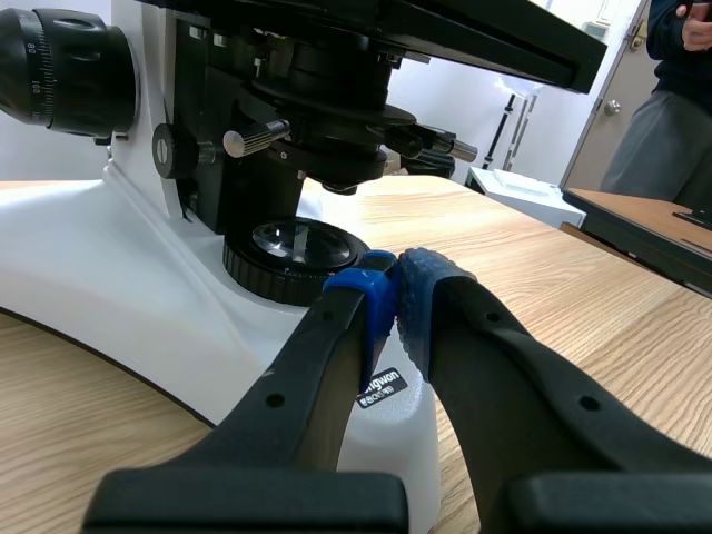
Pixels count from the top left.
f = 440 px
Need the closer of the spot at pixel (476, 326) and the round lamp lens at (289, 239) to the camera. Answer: the spot at pixel (476, 326)
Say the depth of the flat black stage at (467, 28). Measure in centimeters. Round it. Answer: ~11 cm
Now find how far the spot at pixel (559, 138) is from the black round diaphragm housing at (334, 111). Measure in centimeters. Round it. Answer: ~267 cm
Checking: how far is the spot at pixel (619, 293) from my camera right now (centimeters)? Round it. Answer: ~47 cm
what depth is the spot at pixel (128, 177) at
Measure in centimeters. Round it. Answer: ~24 cm
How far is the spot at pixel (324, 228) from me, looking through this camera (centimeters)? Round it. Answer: ~20 cm
